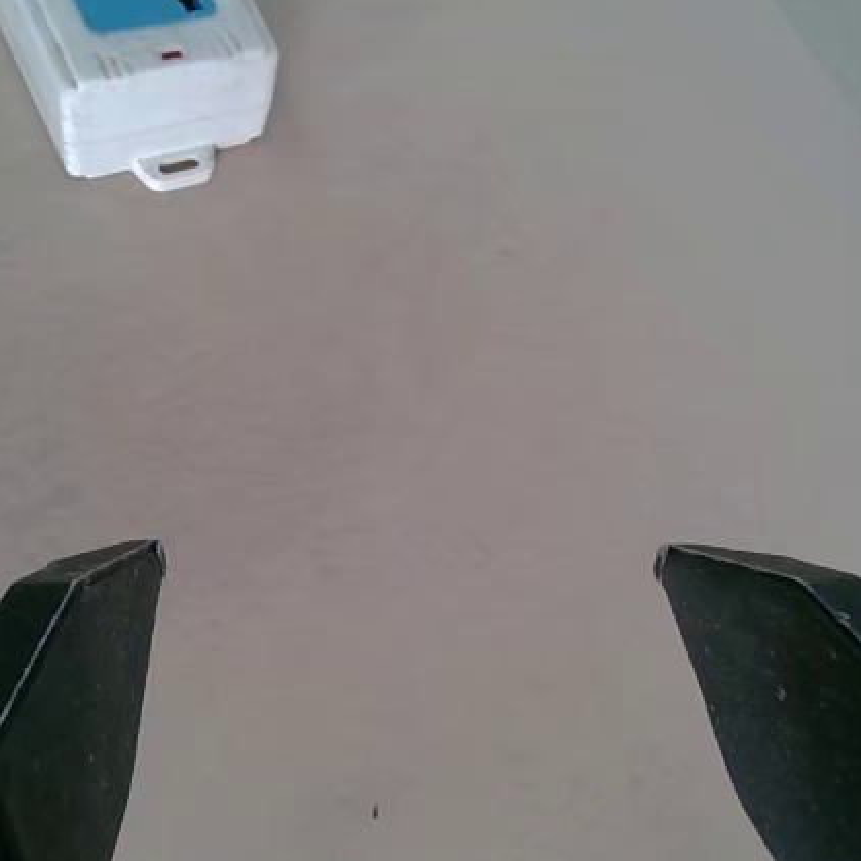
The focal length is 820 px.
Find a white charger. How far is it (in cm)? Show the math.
Location: (146, 81)
Opposite edges: (31, 92), (272, 92)
Size in the image = 272 − 31 = 241 px
Physical size ≈ 6.4 cm
Depth = focal length × physical size / size in the image = 820 × 6.4 / 241 = 21.8 cm
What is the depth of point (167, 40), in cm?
20.3
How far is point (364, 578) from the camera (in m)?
0.224
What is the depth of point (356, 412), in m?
0.239
